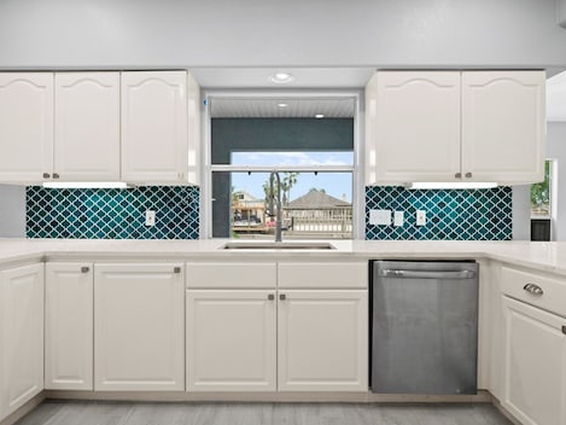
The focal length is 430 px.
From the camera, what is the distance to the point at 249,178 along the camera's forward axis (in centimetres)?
320

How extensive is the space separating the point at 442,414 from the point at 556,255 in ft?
3.33

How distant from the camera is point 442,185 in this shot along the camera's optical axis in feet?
9.52

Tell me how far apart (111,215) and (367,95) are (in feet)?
6.45

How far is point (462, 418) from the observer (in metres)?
2.26

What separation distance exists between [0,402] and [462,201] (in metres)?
2.93

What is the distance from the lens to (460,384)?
2.33m

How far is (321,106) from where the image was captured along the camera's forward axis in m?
3.46

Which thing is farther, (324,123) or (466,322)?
(324,123)

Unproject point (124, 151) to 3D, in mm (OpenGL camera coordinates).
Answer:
(-968, 374, -2629)

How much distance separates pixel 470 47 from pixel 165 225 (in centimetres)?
227

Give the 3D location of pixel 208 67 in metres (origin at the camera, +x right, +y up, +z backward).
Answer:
(-0.45, 0.87, -2.57)

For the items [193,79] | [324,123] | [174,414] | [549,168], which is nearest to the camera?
[174,414]

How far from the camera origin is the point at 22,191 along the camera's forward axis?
3.01 metres

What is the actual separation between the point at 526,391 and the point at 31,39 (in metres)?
3.27

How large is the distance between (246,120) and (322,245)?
1337 millimetres

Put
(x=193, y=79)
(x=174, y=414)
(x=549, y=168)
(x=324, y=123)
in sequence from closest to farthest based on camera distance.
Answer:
(x=174, y=414) < (x=193, y=79) < (x=324, y=123) < (x=549, y=168)

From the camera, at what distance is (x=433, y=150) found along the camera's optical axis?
8.60 ft

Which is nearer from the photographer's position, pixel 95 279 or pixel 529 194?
pixel 95 279

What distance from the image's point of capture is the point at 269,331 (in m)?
2.34

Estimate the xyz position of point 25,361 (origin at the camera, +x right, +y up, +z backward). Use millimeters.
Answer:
(-1300, -753, -2181)

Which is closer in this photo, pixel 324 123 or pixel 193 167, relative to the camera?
pixel 193 167

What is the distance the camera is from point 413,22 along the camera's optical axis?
2.53 meters
